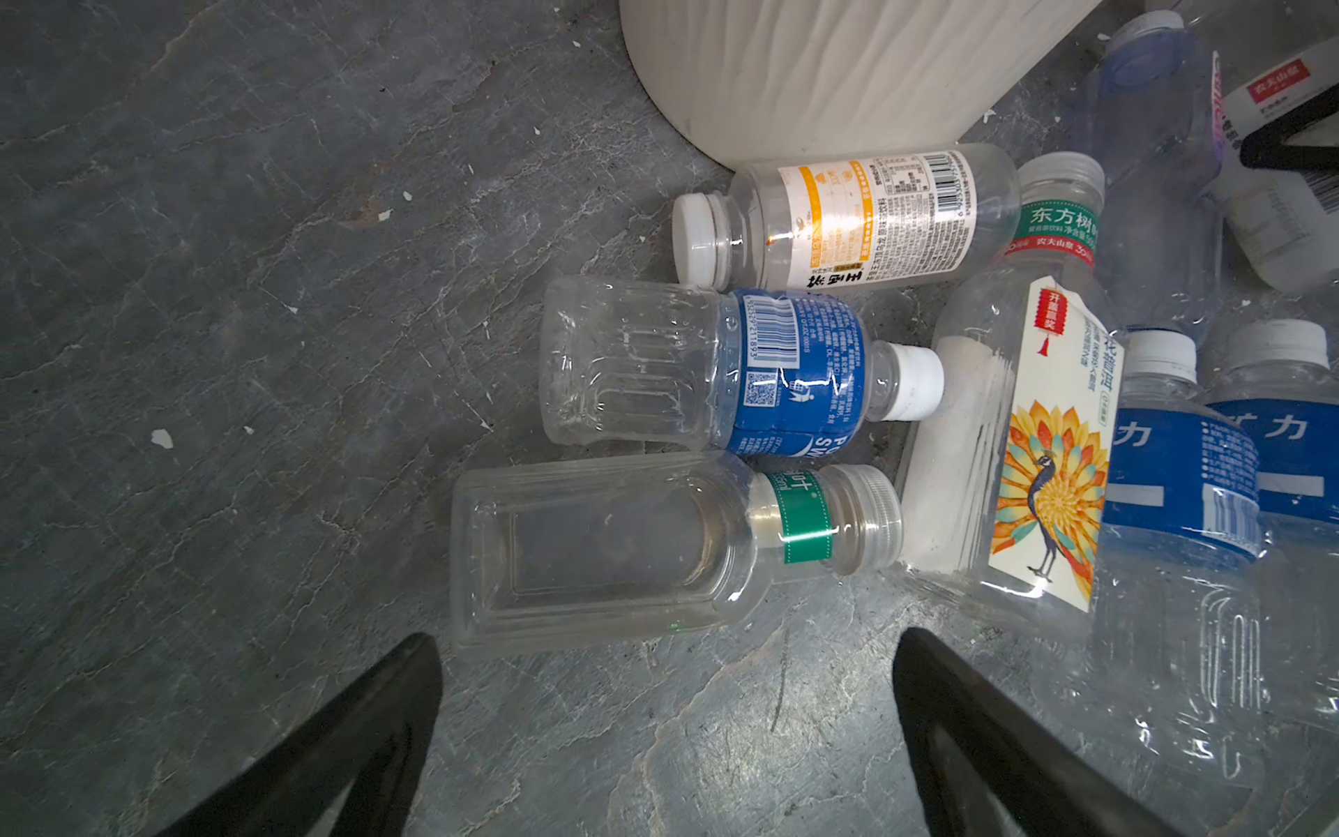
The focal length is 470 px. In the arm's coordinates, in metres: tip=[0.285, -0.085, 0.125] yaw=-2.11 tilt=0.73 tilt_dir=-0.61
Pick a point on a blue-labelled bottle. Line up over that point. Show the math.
Blue-labelled bottle: at (724, 370)
Where the gripper would land: (651, 618)
Offset right in the picture ≈ 0.025 m
Offset up in the picture ≈ 0.077 m
Picture right, in the arm's axes = (cos(yaw), sin(yaw)) = (cos(-2.11), sin(-2.11)) = (-0.513, -0.858)
Picture up, in the arm's axes = (-sin(yaw), cos(yaw)) = (0.858, -0.513)
Move = offset right × picture right + offset up × picture up = 0.025 × (-0.513, -0.858) + 0.077 × (0.858, -0.513) = (0.053, -0.061) m
Target = tip + move = (0.285, -0.085) + (0.053, -0.061) = (0.338, -0.146) m
Length of the move = √(0.053² + (-0.061)²) = 0.081 m
Already lined up (within 0.02 m)? 0.081 ≥ 0.02, so no
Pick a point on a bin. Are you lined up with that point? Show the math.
Bin: at (834, 72)
Where the gripper would land: (651, 618)
Offset right in the picture ≈ 0.069 m
Offset up in the picture ≈ 0.185 m
Picture right, in the arm's axes = (cos(yaw), sin(yaw)) = (cos(-2.11), sin(-2.11)) = (-0.513, -0.858)
Picture up, in the arm's axes = (-sin(yaw), cos(yaw)) = (0.858, -0.513)
Move = offset right × picture right + offset up × picture up = 0.069 × (-0.513, -0.858) + 0.185 × (0.858, -0.513) = (0.123, -0.154) m
Target = tip + move = (0.285, -0.085) + (0.123, -0.154) = (0.408, -0.239) m
Length of the move = √(0.123² + (-0.154)²) = 0.197 m
Lined up (within 0.02 m)? 0.197 ≥ 0.02, so no
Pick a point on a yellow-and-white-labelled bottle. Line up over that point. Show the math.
Yellow-and-white-labelled bottle: at (855, 217)
Where the gripper would land: (651, 618)
Offset right in the picture ≈ 0.082 m
Offset up in the picture ≈ 0.140 m
Picture right, in the arm's axes = (cos(yaw), sin(yaw)) = (cos(-2.11), sin(-2.11)) = (-0.513, -0.858)
Picture up, in the arm's axes = (-sin(yaw), cos(yaw)) = (0.858, -0.513)
Move = offset right × picture right + offset up × picture up = 0.082 × (-0.513, -0.858) + 0.140 × (0.858, -0.513) = (0.078, -0.142) m
Target = tip + move = (0.285, -0.085) + (0.078, -0.142) = (0.363, -0.227) m
Length of the move = √(0.078² + (-0.142)²) = 0.162 m
Already lined up (within 0.02 m)? 0.162 ≥ 0.02, so no
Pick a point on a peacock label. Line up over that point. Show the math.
Peacock label: at (1015, 449)
Where the gripper would land: (651, 618)
Offset right in the picture ≈ 0.129 m
Offset up in the picture ≈ 0.051 m
Picture right, in the arm's axes = (cos(yaw), sin(yaw)) = (cos(-2.11), sin(-2.11)) = (-0.513, -0.858)
Picture up, in the arm's axes = (-sin(yaw), cos(yaw)) = (0.858, -0.513)
Move = offset right × picture right + offset up × picture up = 0.129 × (-0.513, -0.858) + 0.051 × (0.858, -0.513) = (-0.022, -0.137) m
Target = tip + move = (0.285, -0.085) + (-0.022, -0.137) = (0.263, -0.222) m
Length of the move = √((-0.022)² + (-0.137)²) = 0.139 m
Already lined up (within 0.02 m)? 0.139 ≥ 0.02, so no
